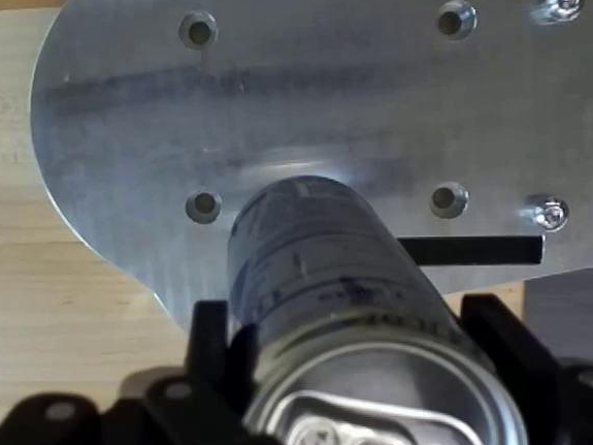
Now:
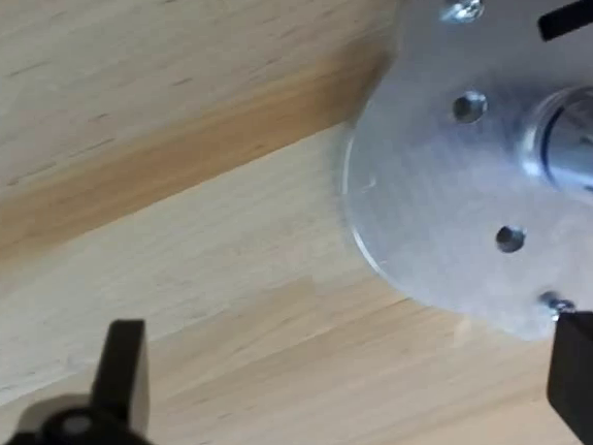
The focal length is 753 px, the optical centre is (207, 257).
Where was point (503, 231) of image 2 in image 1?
[203, 197]
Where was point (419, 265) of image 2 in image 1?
[92, 197]
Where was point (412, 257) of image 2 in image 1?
[87, 184]
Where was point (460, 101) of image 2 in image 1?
[194, 22]
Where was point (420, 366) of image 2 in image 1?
[82, 327]
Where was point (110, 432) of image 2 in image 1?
on the gripper
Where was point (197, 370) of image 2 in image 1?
out of view
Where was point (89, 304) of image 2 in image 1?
out of view
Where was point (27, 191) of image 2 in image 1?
out of view
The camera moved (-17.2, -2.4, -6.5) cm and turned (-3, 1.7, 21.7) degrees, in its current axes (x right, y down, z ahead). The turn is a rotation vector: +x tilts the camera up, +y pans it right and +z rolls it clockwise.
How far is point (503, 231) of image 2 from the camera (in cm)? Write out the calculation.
Same point in image 1: (203, 197)
Lens distortion: small
Corrected for the turn = (203, 197) rotated by (3, -1.7, -21.7) degrees = (152, 168)
Parallax in x = 152 - 503 = -351 px
Pixels from centre = 152 - 207 = -55 px
Depth = (focal length * move right - pixels from centre * move ahead) / parallax = (753 * (-17.2) - (-55) * (-6.5)) / (-351) = (-12951.6 - 357.5) / (-351) = -13309.1 / (-351) = 37.9 cm
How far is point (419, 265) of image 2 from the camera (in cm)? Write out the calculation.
Same point in image 1: (92, 197)
Lens distortion: small
Corrected for the turn = (92, 197) rotated by (3, -1.7, -21.7) degrees = (47, 209)
Parallax in x = 47 - 419 = -372 px
Pixels from centre = 47 - 207 = -160 px
Depth = (focal length * move right - pixels from centre * move ahead) / parallax = (753 * (-17.2) - (-160) * (-6.5)) / (-372) = (-12951.6 - 1040) / (-372) = -13991.6 / (-372) = 37.6 cm
